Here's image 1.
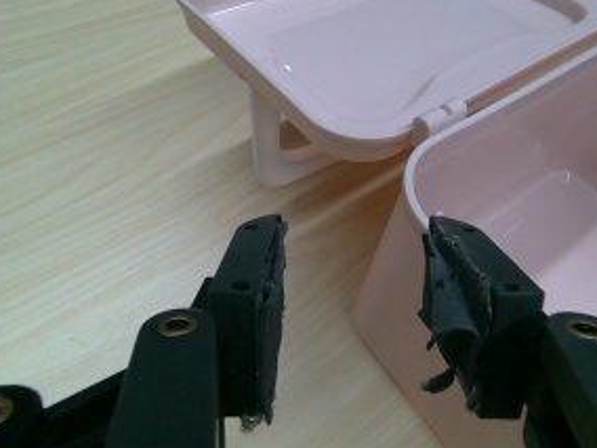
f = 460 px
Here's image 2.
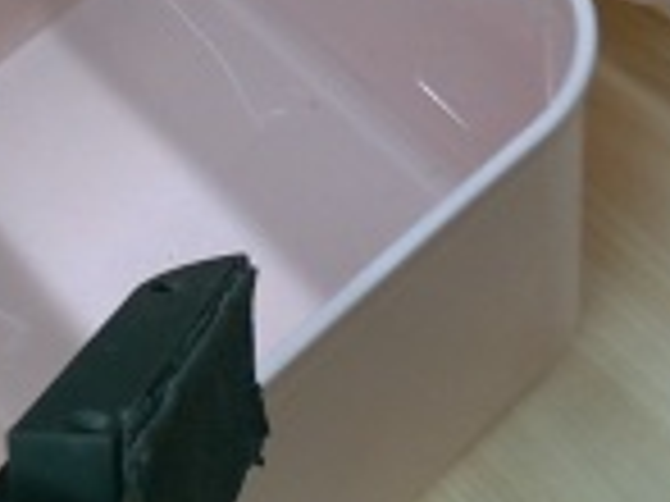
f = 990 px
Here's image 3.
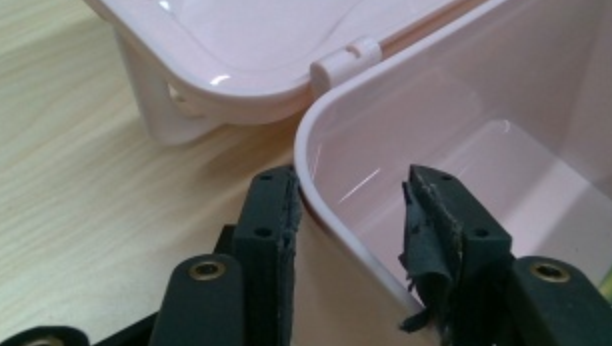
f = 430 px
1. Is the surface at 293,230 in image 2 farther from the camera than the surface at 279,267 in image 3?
yes
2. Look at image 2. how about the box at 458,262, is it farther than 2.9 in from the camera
yes
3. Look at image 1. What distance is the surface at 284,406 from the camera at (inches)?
approximately 8.9 in
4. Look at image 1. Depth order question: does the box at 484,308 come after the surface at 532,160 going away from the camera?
no
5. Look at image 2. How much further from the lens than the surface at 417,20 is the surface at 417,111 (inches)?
approximately 2.2 in
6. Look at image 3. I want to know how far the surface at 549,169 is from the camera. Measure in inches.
approximately 10.5 in
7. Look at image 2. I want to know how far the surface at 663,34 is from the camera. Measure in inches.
approximately 11.7 in
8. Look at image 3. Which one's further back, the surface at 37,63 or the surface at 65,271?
the surface at 37,63
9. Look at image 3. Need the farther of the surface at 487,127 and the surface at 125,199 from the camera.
the surface at 487,127
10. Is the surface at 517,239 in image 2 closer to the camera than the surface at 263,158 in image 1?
yes
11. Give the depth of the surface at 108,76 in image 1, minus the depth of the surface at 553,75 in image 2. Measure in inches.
6.1 in
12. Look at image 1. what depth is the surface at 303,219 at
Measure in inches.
approximately 11.2 in
